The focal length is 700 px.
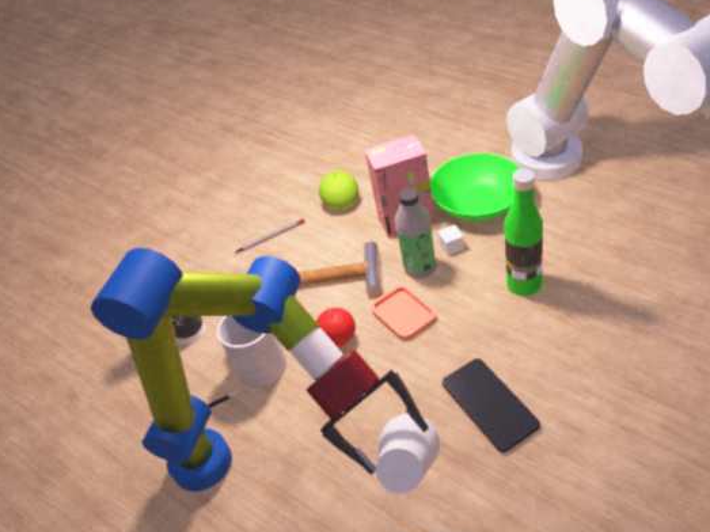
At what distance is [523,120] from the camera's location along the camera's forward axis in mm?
1284

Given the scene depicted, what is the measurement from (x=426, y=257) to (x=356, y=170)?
35.1 centimetres

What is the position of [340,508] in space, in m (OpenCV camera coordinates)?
(-0.019, 0.325, 0.943)

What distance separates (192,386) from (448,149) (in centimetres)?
69.8

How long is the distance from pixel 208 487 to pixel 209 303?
0.348 metres

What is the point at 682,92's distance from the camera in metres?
0.939

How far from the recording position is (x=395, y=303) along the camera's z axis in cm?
117.9

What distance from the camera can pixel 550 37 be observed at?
5.604 ft

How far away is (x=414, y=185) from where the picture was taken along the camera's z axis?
1.232 meters

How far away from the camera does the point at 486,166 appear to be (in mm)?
1348

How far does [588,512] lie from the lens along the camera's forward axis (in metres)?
0.870

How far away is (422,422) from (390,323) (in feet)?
1.059

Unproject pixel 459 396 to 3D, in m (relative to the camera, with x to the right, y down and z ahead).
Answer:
(0.154, 0.193, 1.020)

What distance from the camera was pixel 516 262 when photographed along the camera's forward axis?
1092 millimetres

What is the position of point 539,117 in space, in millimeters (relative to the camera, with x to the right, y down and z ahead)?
(334, -270, 1247)

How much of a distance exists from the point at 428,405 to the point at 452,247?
31.8cm

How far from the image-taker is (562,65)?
3.757 feet
